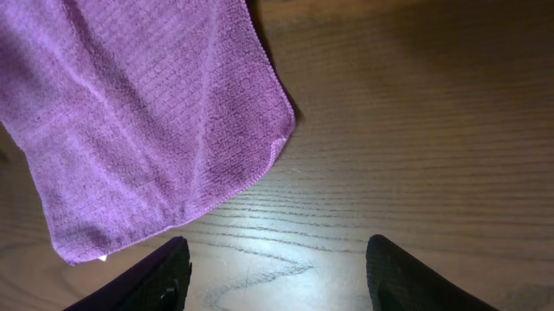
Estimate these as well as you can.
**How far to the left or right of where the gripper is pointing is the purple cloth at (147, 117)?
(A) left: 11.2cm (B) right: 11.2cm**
(A)

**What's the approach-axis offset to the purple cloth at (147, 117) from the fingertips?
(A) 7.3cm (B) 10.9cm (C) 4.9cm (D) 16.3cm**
(D)

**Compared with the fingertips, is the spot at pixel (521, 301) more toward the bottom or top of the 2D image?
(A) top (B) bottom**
(B)

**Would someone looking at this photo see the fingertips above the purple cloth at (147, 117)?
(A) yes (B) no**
(B)

